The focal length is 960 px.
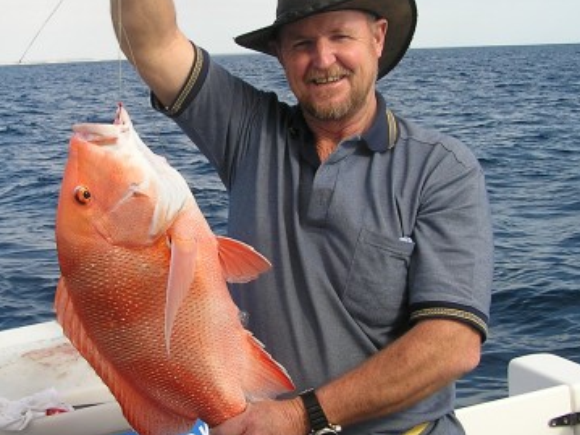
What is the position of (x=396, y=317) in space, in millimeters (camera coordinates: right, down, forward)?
(304, 287, 2812)

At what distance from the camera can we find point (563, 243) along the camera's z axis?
11929mm

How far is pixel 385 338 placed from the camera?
282 centimetres

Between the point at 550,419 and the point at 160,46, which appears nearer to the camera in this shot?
the point at 160,46

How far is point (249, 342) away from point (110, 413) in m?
0.90

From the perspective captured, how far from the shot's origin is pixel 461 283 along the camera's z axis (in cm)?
274

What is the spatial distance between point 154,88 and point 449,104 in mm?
33351

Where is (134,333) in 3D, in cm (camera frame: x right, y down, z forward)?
(-37, 28, 231)

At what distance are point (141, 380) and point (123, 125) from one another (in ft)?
2.13

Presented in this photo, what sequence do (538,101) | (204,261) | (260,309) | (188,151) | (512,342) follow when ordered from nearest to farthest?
1. (204,261)
2. (260,309)
3. (512,342)
4. (188,151)
5. (538,101)

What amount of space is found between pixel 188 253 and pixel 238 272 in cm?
17

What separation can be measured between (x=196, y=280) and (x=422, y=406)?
34.6 inches

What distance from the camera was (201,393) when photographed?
2423 millimetres

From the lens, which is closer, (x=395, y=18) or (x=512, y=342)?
(x=395, y=18)

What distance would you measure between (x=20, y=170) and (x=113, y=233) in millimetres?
17778

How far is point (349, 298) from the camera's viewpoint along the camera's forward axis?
9.14 ft

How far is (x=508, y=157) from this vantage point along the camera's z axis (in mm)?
19452

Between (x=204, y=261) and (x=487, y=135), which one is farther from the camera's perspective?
(x=487, y=135)

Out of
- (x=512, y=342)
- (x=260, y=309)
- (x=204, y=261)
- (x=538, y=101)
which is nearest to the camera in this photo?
(x=204, y=261)

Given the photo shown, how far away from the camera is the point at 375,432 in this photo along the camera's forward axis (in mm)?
2794

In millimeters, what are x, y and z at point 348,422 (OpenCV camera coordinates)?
(157, 558, 2658)

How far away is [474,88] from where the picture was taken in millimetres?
46941

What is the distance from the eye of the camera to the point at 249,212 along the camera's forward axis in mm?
2900
